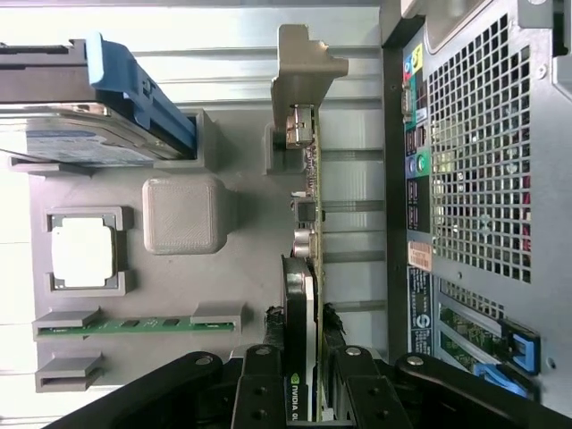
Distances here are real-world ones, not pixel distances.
1. Pixel 363,307 from pixel 462,235, distance?
115 millimeters
2. the depth at pixel 32,239?
267 millimeters
3. Which is the more faraway one, pixel 462,235 or pixel 157,24?
Pixel 157,24
4. Tell me whether pixel 115,90 is closer to the camera than pixel 409,99. Write 1 for yes and 0 for no.
1
5. Give the depth of pixel 206,390 relative to the camera.
94 millimeters
6. Checking: how far is pixel 363,307 from my camera right now?
283 millimeters
7. If you stretched a string from pixel 206,390 straight to pixel 409,99, how long would it be?
230 millimeters
8. So how far is pixel 32,239 from pixel 115,90?
210 millimeters
